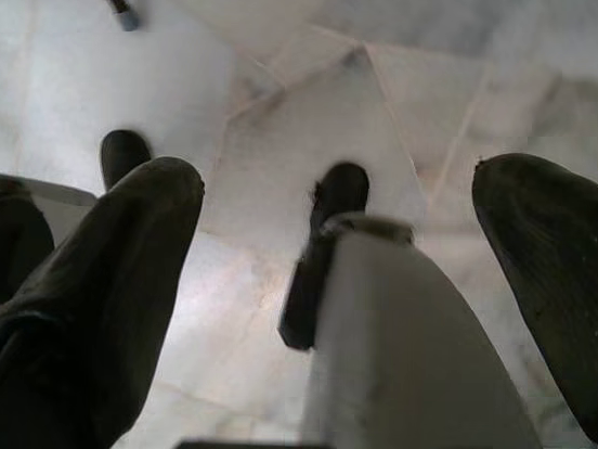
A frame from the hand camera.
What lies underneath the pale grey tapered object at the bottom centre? A pale, marble-look floor
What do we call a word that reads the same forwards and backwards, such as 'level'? It is called a palindrome.
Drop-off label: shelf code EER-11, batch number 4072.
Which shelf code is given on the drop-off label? The shelf code is EER-11.
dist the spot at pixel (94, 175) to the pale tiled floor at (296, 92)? 12 inches.
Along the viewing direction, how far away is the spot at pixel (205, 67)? 22 inches.
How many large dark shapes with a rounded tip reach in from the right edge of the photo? There is one.
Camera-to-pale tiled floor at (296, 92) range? 23 inches.
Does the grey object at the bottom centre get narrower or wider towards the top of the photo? It gets narrower towards the top.
